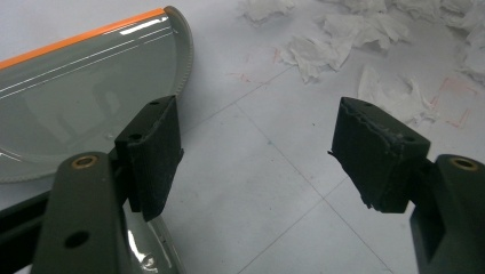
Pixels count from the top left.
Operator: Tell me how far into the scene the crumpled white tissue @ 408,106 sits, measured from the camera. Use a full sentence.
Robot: The range from the camera to the crumpled white tissue @ 408,106 is 188mm.
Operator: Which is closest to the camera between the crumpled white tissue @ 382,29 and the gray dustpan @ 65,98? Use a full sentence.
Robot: Of the crumpled white tissue @ 382,29 and the gray dustpan @ 65,98, the shallower in depth is the gray dustpan.
